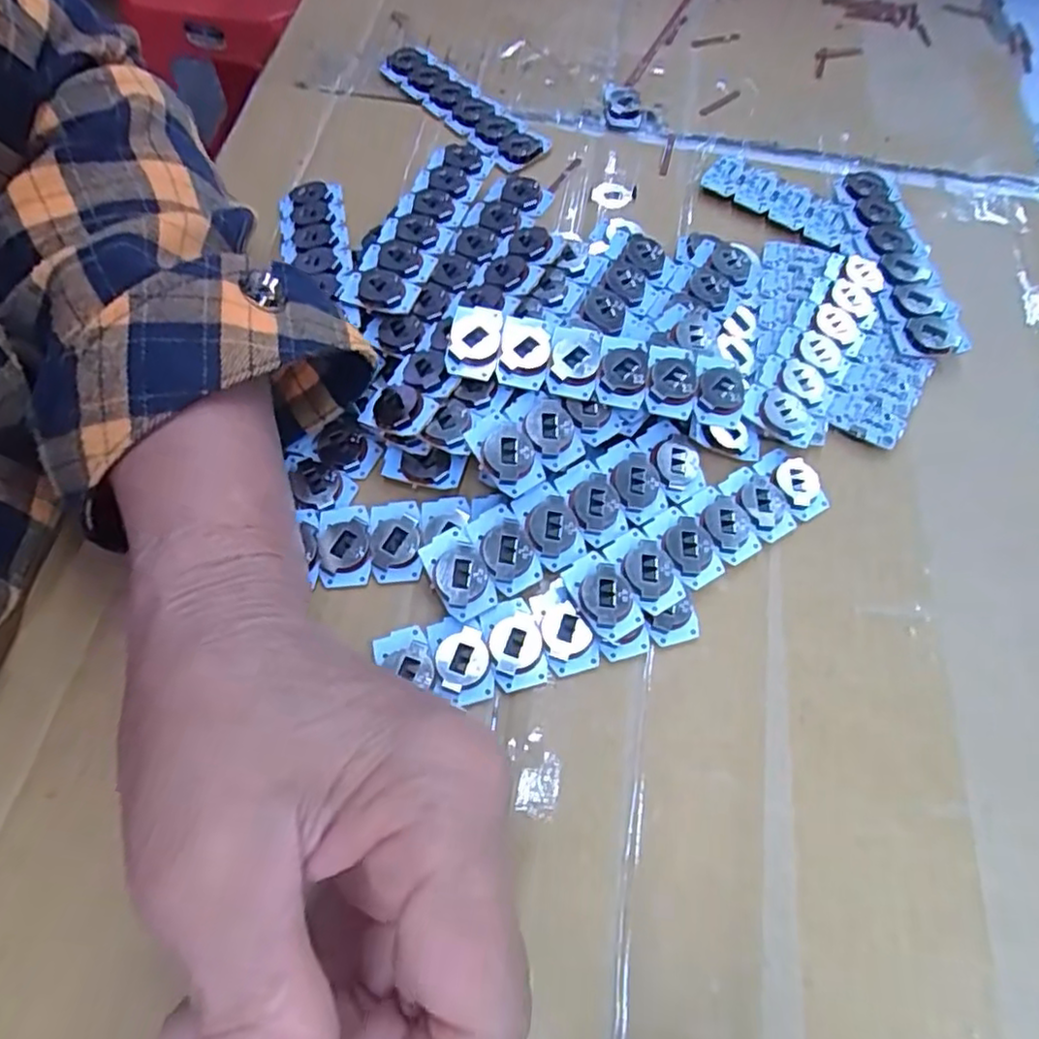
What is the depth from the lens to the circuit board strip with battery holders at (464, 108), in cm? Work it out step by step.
Opposite edges: (390, 53), (534, 161)
Actual size across the view ≈ 9.2 cm
Size in the image = √((534 - 390)² + (161 - 53)²) = 180 px
Focal length ≈ 660 px
Distance from the camera = focal length × actual size / size in the image = 660 × 9.2 / 180 = 33.7 cm
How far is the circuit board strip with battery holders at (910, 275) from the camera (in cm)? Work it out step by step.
Opposite edges: (864, 171), (937, 356)
Actual size across the view ≈ 8.9 cm
Size in the image = √((937 - 864)² + (356 - 171)²) = 199 px
Distance from the camera = focal length × actual size / size in the image = 660 × 8.9 / 199 = 29.5 cm
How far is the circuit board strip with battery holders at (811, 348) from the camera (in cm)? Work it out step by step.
Opposite edges: (821, 265), (821, 438)
Actual size across the view ≈ 7.2 cm
Size in the image = 438 - 265 = 173 px
Distance from the camera = focal length × actual size / size in the image = 660 × 7.2 / 173 = 27.5 cm
